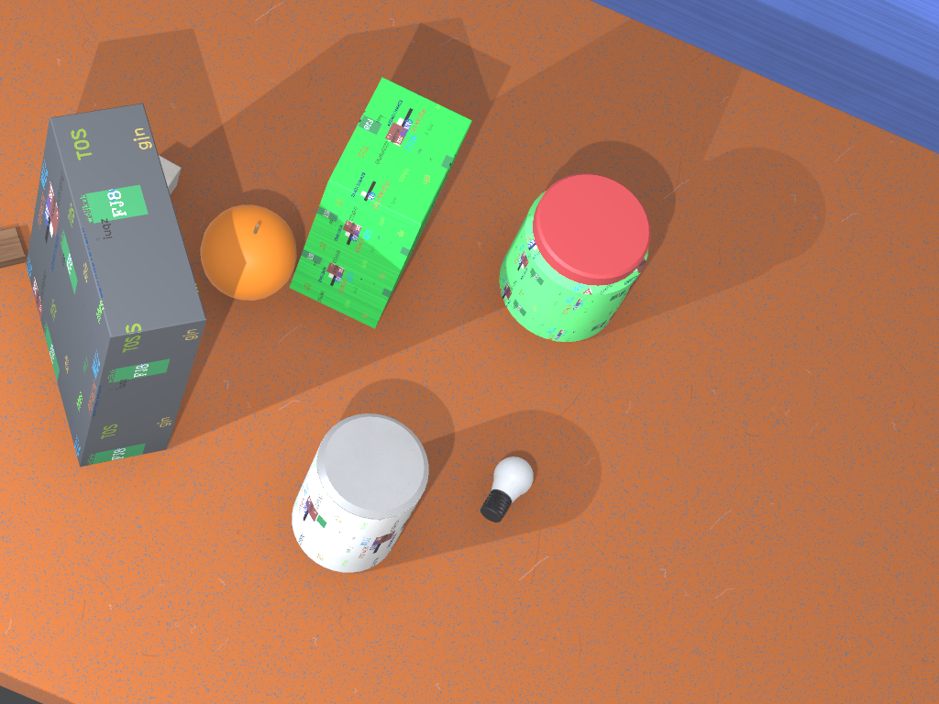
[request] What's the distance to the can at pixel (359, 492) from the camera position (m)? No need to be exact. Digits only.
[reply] 1.7
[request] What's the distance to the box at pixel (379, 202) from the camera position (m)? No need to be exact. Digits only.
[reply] 1.7
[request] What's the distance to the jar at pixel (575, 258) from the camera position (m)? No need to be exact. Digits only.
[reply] 1.8
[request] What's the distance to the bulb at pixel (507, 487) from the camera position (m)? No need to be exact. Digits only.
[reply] 1.8
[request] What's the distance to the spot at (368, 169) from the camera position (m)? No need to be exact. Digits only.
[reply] 1.7
